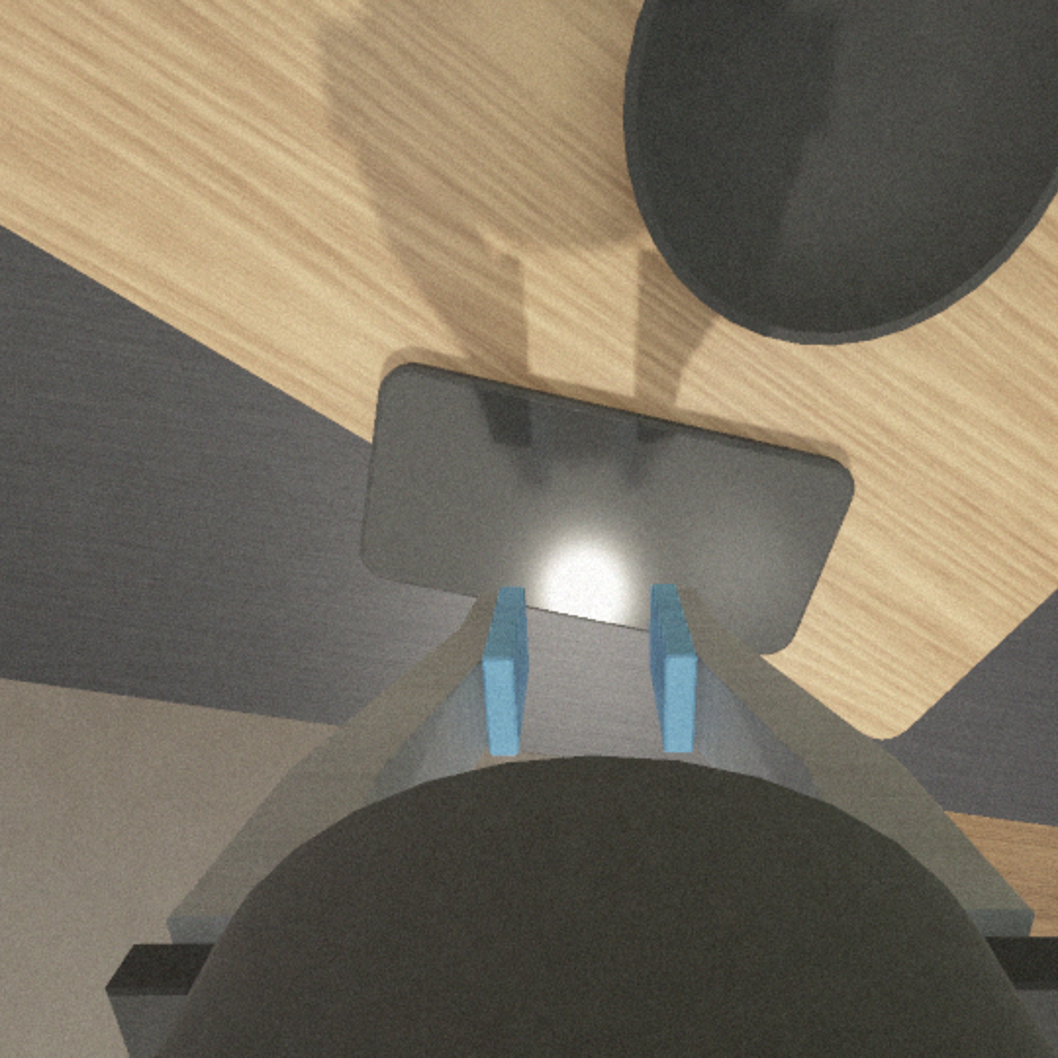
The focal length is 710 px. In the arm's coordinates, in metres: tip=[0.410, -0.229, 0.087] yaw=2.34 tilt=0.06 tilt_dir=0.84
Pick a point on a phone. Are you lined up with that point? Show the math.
Phone: at (592, 506)
Spot straight below the gripper: (585, 526)
Offset right in the picture ≈ 0.002 m
Offset up in the picture ≈ 0.006 m
Picture right, in the arm's axes = (cos(yaw), sin(yaw)) = (cos(2.34), sin(2.34)) = (-0.696, 0.718)
Picture up, in the arm's axes = (-sin(yaw), cos(yaw)) = (-0.718, -0.696)
Move = offset right × picture right + offset up × picture up = 0.002 × (-0.696, 0.718) + 0.006 × (-0.718, -0.696) = (-0.006, -0.003) m
New position = tip + move = (0.410, -0.229) + (-0.006, -0.003) = (0.404, -0.232) m
Distance to move = √((-0.006)² + (-0.003)²) = 0.007 m
Lined up (within 0.02 m)? 0.007 < 0.02, so yes
